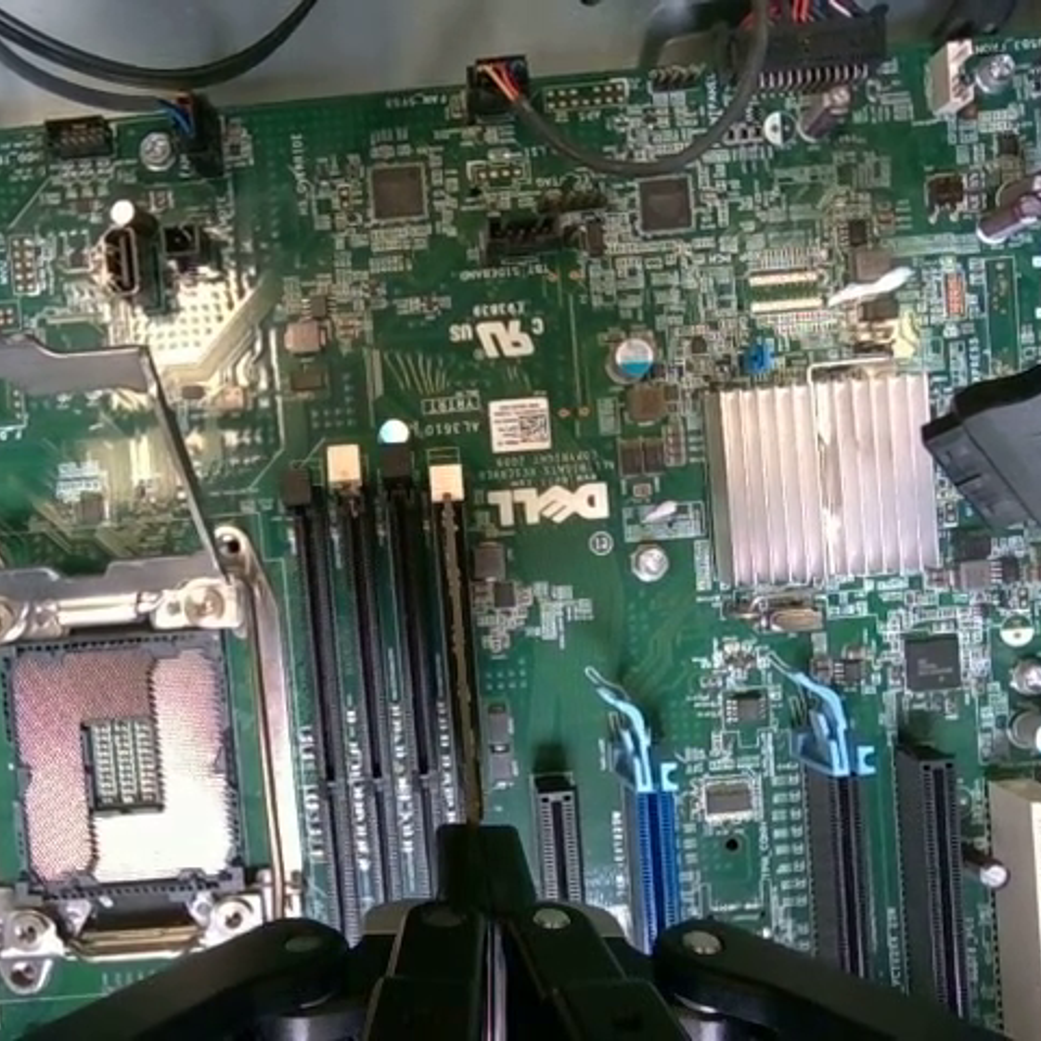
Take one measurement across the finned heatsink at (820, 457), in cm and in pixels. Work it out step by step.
Real span ≈ 4.1 cm
Edges: (814, 382), (831, 574)
Apparent span = √((831 - 814)² + (574 - 382)²) = 193 px
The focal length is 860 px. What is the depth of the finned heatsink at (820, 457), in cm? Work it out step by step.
Distance = focal length × real span / apparent span = 860 × 4.1 / 193 = 18.3 cm
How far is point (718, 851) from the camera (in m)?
0.19
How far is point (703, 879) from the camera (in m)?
0.19
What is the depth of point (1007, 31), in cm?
18.8
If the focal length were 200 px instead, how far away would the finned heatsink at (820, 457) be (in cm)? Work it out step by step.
Distance = focal length × real span / apparent span = 200 × 4.1 / 193 = 4.2 cm
